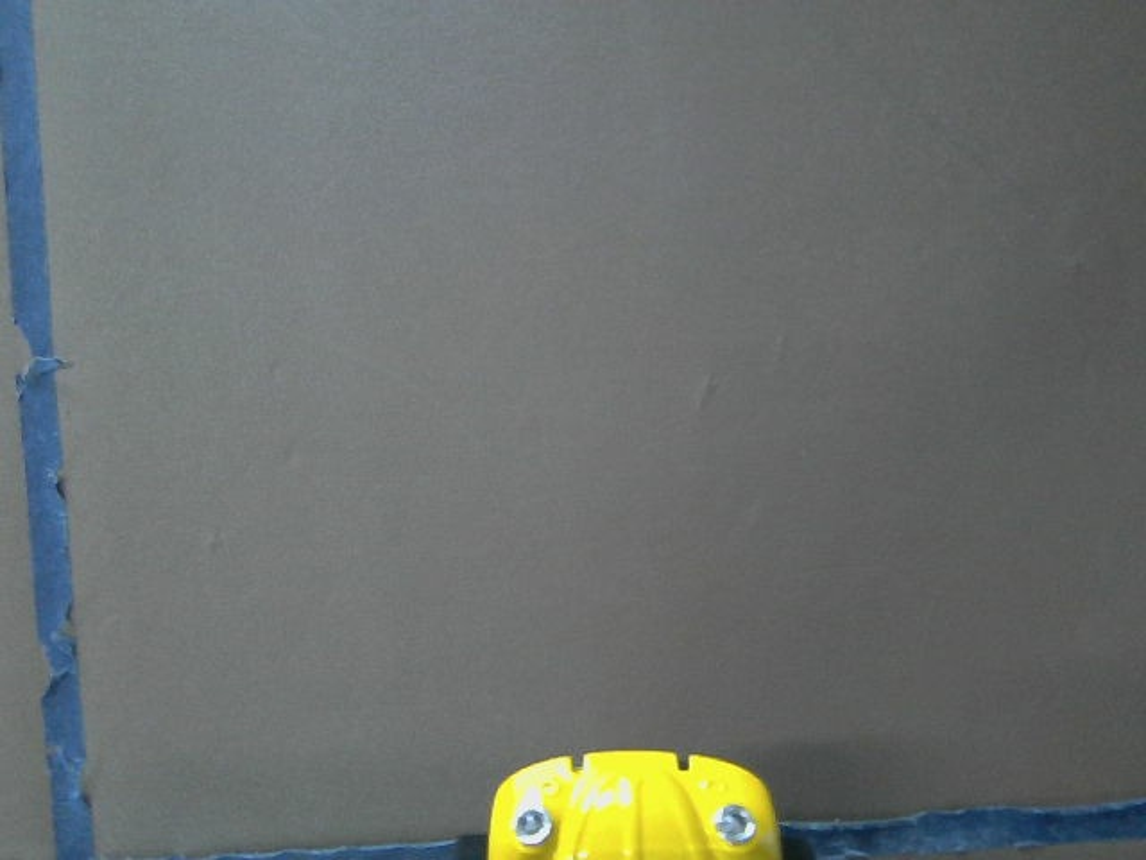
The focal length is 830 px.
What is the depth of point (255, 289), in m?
0.206
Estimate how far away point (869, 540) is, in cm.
19.6
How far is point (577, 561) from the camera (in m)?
0.199
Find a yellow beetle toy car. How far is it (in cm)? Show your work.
Pixel: (638, 805)
Opposite edges: (493, 805), (770, 805)
Apparent span = 770 - 493 = 277 px
Actual span ≈ 4.5 cm
Depth = focal length * actual span / apparent span = 830 * 4.5 / 277 = 13.5 cm
